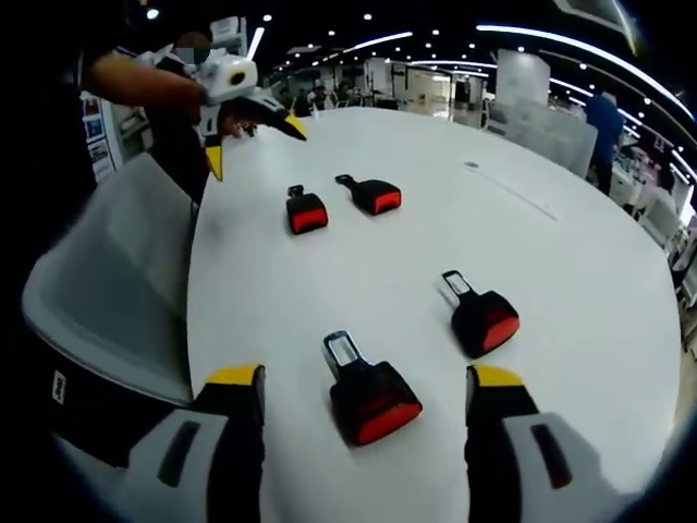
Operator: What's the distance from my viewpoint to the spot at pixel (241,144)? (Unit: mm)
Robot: Around 820 mm
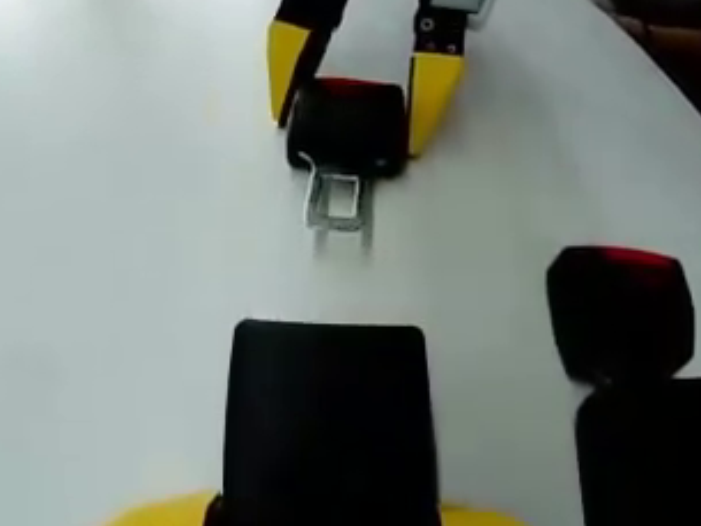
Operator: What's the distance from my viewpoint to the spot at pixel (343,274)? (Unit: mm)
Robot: Around 172 mm
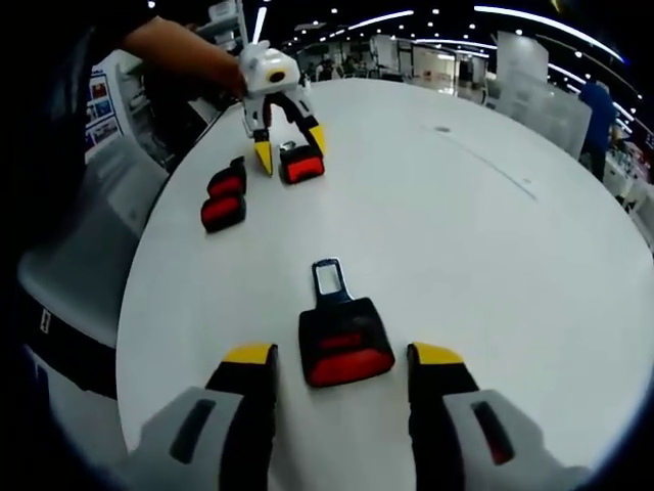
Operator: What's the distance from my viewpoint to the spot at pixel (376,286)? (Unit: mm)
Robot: Around 156 mm
